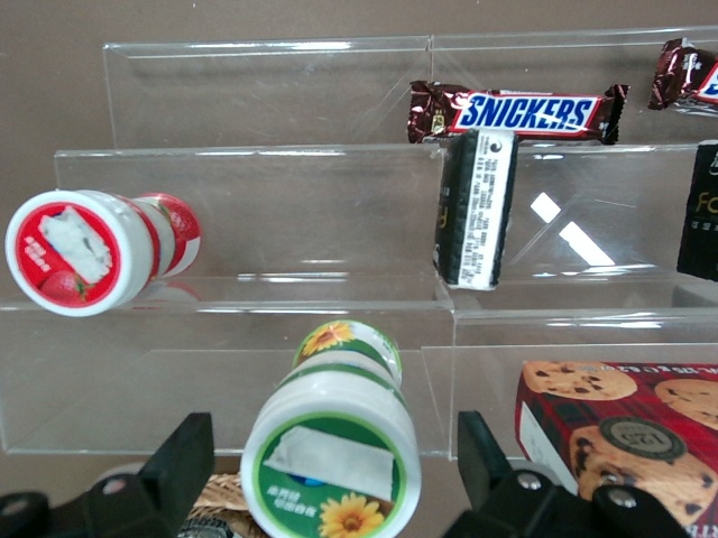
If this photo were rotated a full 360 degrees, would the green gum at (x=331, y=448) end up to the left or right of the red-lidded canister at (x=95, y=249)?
right

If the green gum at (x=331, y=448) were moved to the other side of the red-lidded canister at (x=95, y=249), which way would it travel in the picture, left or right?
left

